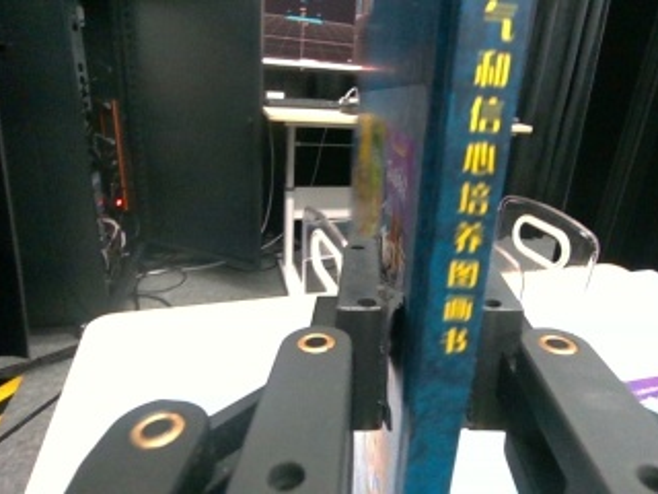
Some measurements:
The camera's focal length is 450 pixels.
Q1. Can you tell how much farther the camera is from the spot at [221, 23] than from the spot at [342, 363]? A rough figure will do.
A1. Approximately 1484 mm.

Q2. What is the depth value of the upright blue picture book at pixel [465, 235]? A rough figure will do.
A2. Approximately 62 mm.

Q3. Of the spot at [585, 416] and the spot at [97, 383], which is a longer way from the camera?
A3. The spot at [97, 383].

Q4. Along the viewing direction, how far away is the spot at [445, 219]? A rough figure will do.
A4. Approximately 61 mm.

